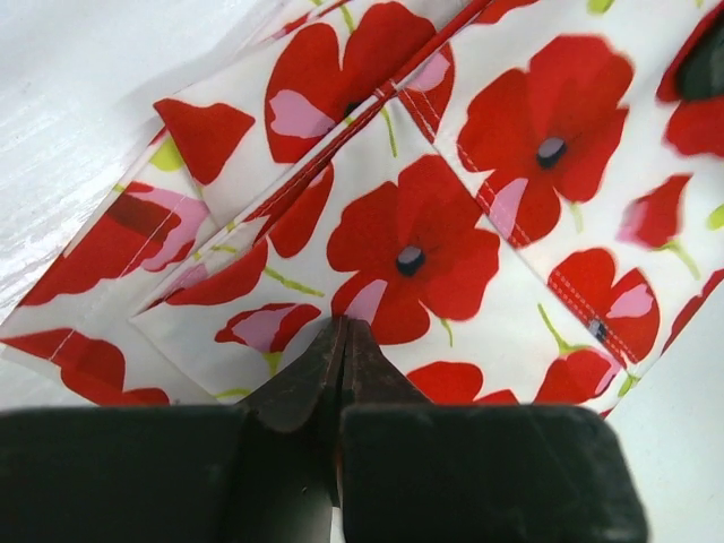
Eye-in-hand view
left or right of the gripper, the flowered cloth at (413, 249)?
right
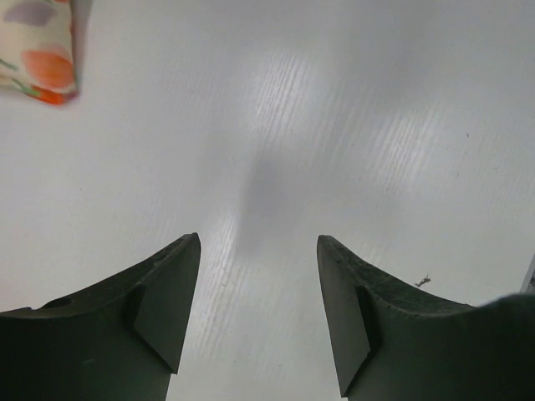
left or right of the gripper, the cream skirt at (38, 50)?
left
